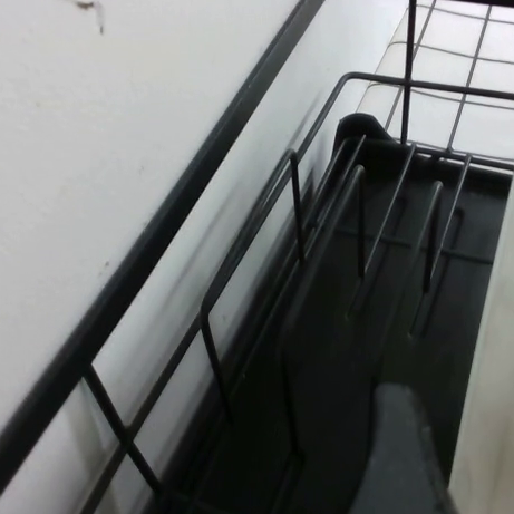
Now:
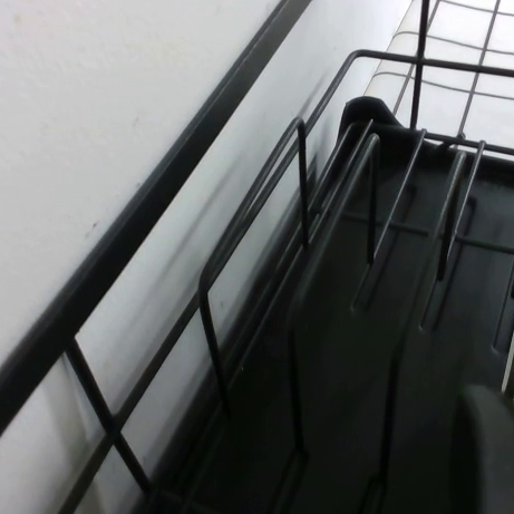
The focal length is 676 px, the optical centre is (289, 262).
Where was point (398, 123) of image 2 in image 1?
[390, 137]
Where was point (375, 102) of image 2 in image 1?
[367, 118]
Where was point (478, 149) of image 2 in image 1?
[465, 163]
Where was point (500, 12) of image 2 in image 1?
[491, 19]
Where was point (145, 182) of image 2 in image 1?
[150, 221]
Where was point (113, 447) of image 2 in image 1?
[126, 455]
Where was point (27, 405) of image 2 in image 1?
[50, 424]
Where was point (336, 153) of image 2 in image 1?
[330, 168]
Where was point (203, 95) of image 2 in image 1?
[202, 137]
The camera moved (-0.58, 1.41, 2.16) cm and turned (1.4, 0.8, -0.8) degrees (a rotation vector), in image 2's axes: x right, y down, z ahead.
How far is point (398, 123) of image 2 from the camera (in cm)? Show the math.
In image 1: (390, 137)
Lens distortion: small
Corrected for the turn = (390, 137) rotated by (-1.4, -0.8, 0.8) degrees = (382, 156)
Shift in y = 156 − 123 = 33 px
Pixels from centre = 156 − 262 = -106 px
Depth = (focal length × move down − pixels from centre × move ahead) / shift = (676 × 1.41 − (-106) × 2.16) / 33 = (953.16 − (-228.96)) / 33 = 1182.12 / 33 = 35.8 cm
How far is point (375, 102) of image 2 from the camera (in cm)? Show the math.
In image 1: (367, 118)
Lens distortion: small
Corrected for the turn = (367, 118) rotated by (-1.4, -0.8, 0.8) degrees = (359, 136)
Shift in y = 136 − 102 = 34 px
Pixels from centre = 136 − 262 = -126 px
Depth = (focal length × move down − pixels from centre × move ahead) / shift = (676 × 1.41 − (-126) × 2.16) / 34 = (953.16 − (-272.16)) / 34 = 1225.32 / 34 = 36.0 cm
